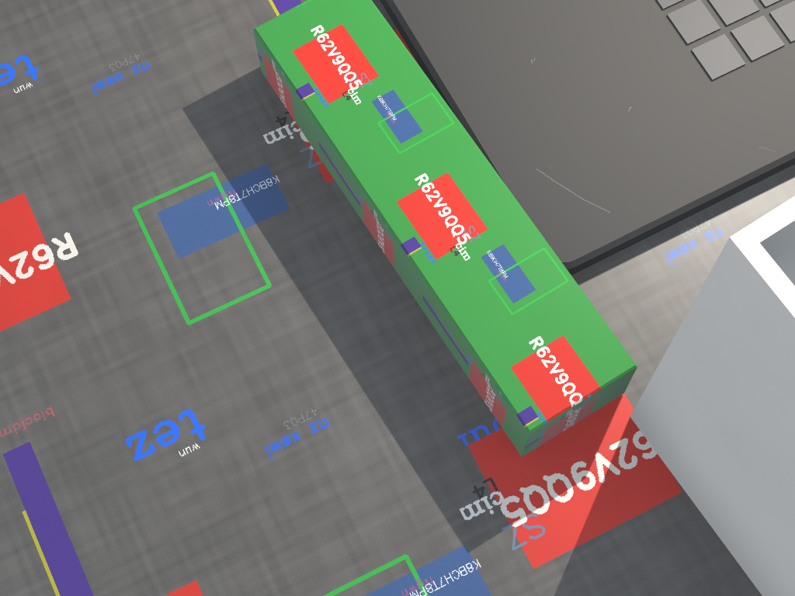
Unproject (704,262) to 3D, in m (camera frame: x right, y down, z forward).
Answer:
(0.121, -0.014, 0.531)

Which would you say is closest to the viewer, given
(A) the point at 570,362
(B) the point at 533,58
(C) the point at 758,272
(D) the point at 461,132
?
(C) the point at 758,272

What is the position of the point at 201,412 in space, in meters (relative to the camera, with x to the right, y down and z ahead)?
(-0.075, 0.044, 0.511)

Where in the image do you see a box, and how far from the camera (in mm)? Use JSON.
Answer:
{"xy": [444, 219], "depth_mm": 501}

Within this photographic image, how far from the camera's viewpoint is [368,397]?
0.513 m

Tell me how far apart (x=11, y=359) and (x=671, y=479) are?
25.6cm

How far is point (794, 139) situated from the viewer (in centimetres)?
53.7

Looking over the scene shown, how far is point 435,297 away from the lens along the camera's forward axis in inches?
19.34

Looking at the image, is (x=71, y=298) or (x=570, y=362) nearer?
(x=570, y=362)

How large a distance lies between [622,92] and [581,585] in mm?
198

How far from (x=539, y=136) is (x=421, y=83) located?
0.054 metres

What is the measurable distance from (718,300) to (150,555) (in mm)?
233

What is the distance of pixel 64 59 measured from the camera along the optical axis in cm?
56.7

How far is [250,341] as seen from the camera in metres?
0.521

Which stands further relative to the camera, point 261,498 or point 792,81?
point 792,81

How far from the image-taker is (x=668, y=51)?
552mm

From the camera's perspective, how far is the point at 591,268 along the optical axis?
0.531 metres

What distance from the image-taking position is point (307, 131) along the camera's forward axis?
1.778 ft
